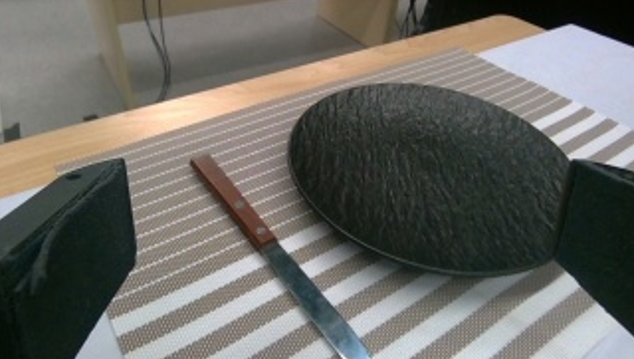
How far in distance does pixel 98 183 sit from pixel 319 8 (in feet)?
8.225

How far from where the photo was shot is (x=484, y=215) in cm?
29.3

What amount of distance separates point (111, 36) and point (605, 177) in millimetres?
1580

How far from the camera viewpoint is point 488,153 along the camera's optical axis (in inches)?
13.48

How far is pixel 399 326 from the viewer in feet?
0.785

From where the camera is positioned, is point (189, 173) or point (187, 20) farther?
point (187, 20)

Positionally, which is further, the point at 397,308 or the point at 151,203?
the point at 151,203

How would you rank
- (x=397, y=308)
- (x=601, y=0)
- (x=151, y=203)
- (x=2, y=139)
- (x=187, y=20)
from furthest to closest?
(x=187, y=20), (x=2, y=139), (x=601, y=0), (x=151, y=203), (x=397, y=308)

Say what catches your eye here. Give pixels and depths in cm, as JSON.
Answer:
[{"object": "plate", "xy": [428, 177], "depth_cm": 32.3}, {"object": "knife", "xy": [274, 246], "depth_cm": 26.6}]

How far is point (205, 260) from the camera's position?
0.261 m

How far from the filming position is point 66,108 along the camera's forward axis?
1573 millimetres

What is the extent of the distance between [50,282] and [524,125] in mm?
368

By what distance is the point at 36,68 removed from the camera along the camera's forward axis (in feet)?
5.803

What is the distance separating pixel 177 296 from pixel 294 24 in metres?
2.270

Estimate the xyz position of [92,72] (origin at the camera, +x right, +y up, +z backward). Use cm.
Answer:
(-96.2, 45.7, -176.6)

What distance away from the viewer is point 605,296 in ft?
0.274

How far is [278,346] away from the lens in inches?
8.84

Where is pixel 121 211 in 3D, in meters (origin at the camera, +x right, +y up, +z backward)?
(-0.039, -0.006, -0.083)
